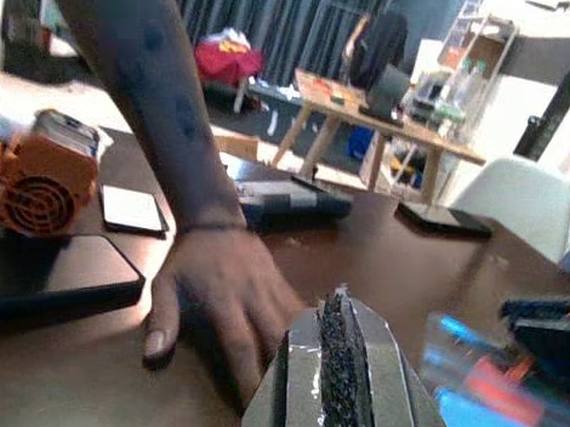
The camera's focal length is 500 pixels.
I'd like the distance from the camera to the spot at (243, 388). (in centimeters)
around 28.4 centimeters
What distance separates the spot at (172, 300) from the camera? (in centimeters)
around 32.1 centimeters
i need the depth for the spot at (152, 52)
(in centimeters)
around 31.5 centimeters
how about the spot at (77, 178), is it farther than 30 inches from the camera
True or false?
false
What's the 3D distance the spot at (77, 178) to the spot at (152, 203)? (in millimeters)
around 160 millimeters
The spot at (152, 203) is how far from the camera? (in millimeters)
around 511 millimeters
